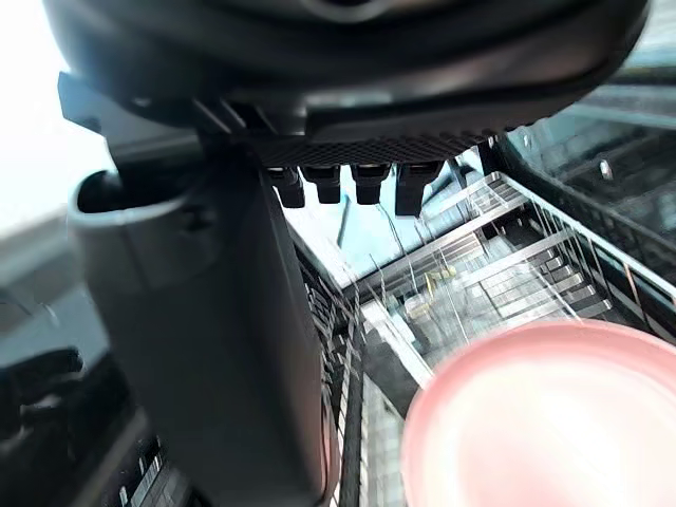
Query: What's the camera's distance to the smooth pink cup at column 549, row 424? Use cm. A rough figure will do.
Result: 23
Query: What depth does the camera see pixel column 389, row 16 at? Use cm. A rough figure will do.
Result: 4
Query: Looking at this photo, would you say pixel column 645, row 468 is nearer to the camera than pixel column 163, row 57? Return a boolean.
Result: false
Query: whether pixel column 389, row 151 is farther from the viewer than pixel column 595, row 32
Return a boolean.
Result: true
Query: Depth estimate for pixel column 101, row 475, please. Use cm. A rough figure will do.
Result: 19
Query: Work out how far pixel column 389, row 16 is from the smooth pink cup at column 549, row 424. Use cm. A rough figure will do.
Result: 27
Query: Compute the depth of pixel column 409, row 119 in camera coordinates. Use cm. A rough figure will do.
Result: 6
